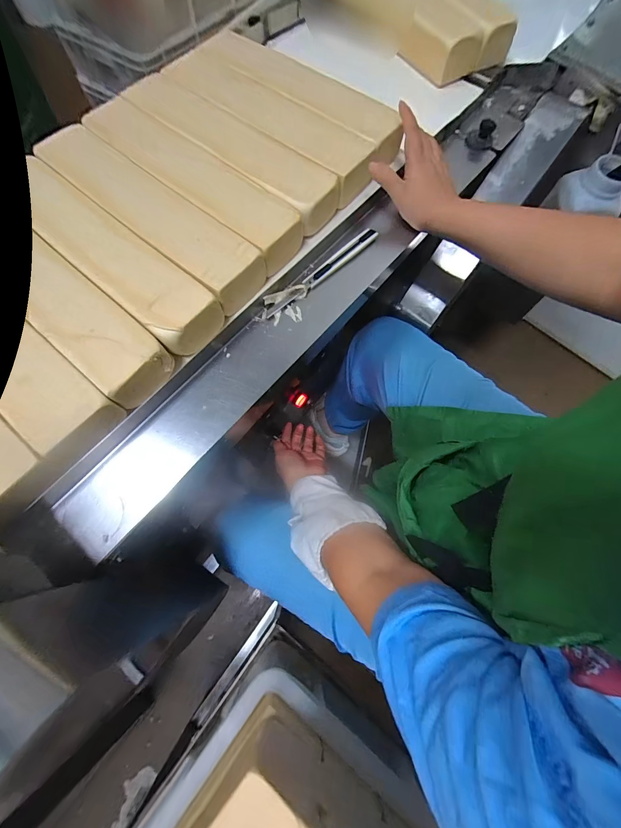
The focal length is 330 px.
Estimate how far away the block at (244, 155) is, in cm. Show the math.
Opposite edges: (148, 77), (333, 216)
Real span: about 32.8 cm
Span in pixels = sqrt((333 - 148)^2 + (216 - 77)^2) = 231 px
Depth = focal length * real span / span in pixels = 330 * 32.8 / 231 = 46.9 cm
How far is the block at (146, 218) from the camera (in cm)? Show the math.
Opposite edges: (61, 129), (255, 294)
Real span: about 33.0 cm
Span in pixels = sqrt((255 - 61)^2 + (294 - 129)^2) = 255 px
Depth = focal length * real span / span in pixels = 330 * 33.0 / 255 = 42.7 cm
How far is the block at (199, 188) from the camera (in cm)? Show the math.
Opposite edges: (110, 102), (295, 253)
Real span: about 32.9 cm
Span in pixels = sqrt((295 - 110)^2 + (253 - 102)^2) = 239 px
Depth = focal length * real span / span in pixels = 330 * 32.9 / 239 = 45.4 cm
